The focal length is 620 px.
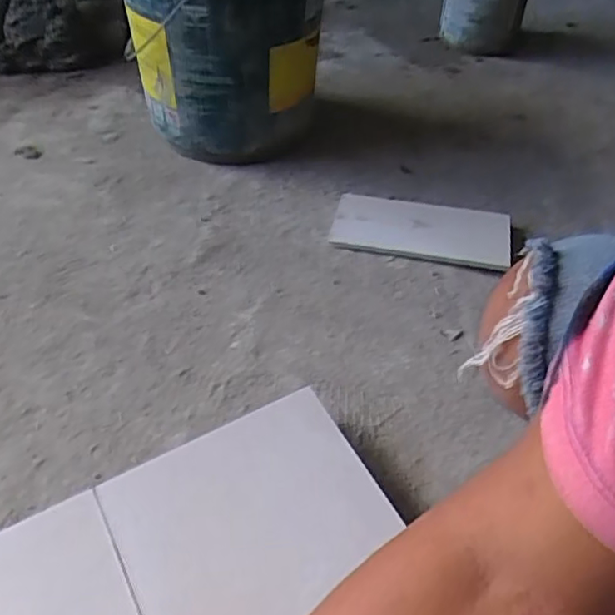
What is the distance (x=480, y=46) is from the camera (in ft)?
3.85

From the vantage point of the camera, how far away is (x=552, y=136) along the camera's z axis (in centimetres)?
102.1

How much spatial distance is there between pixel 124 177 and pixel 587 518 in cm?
78.8

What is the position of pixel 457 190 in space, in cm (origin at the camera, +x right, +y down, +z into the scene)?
(21.5, -16.9, 88.3)

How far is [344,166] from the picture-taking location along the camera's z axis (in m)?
0.94

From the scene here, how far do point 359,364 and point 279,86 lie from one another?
412mm

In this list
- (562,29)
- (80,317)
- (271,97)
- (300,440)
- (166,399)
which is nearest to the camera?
(300,440)

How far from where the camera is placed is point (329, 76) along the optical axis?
3.608 ft

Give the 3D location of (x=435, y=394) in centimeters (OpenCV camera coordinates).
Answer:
(14.0, 9.4, 67.9)

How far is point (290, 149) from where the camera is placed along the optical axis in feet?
3.05

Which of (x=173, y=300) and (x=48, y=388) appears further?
(x=173, y=300)

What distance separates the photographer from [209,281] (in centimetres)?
76.9

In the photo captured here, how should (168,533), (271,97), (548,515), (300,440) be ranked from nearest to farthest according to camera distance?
1. (548,515)
2. (168,533)
3. (300,440)
4. (271,97)

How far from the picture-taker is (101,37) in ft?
3.56

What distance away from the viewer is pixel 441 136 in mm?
992

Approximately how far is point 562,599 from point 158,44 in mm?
758

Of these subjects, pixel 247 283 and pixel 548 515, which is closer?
pixel 548 515

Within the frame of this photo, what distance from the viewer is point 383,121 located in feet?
3.26

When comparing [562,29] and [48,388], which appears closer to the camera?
[48,388]

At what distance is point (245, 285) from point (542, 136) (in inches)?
23.21

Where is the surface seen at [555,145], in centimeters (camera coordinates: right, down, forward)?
(40.8, -26.7, 100.4)

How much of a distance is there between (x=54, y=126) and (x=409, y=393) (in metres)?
0.70

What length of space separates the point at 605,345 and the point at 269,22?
0.68 metres
